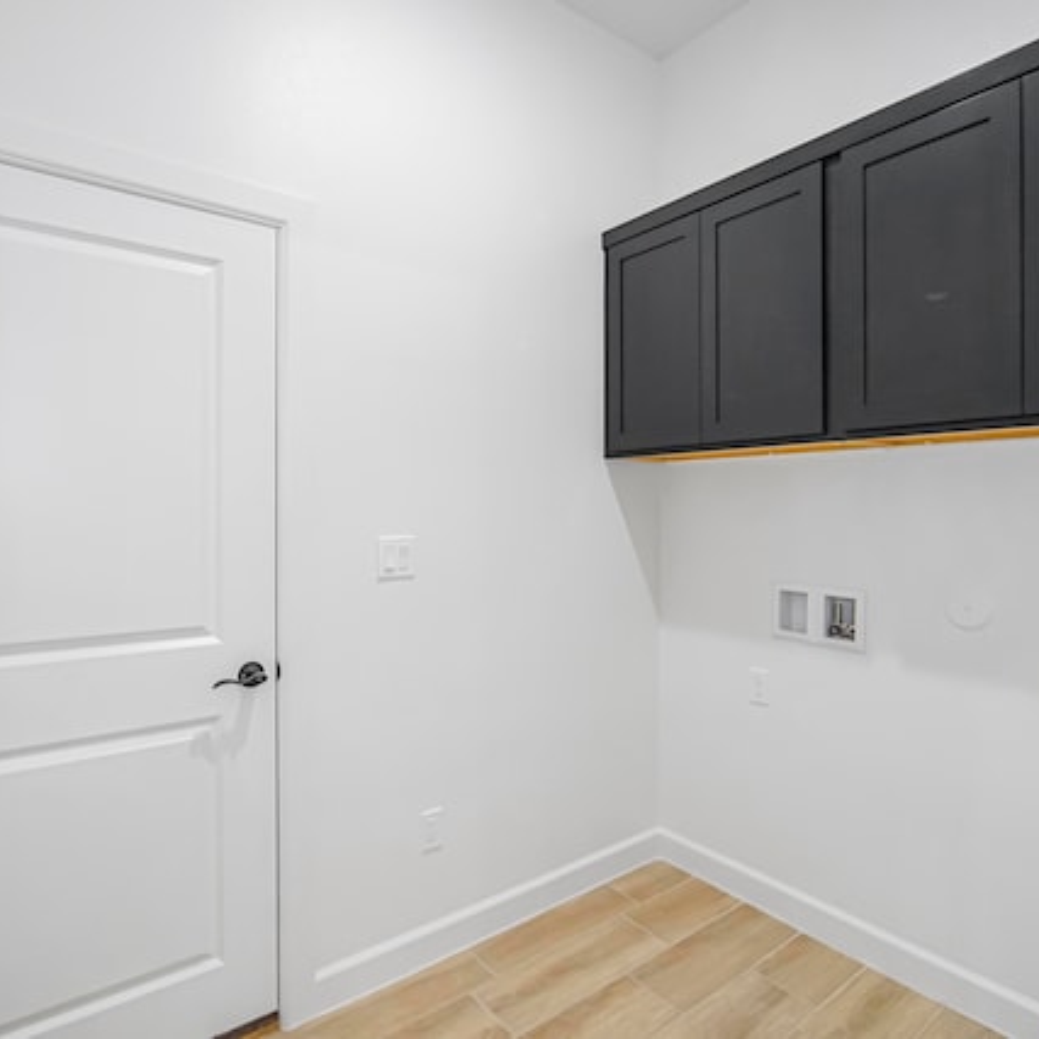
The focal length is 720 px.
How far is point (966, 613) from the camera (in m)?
1.918
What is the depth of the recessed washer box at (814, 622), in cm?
226.0
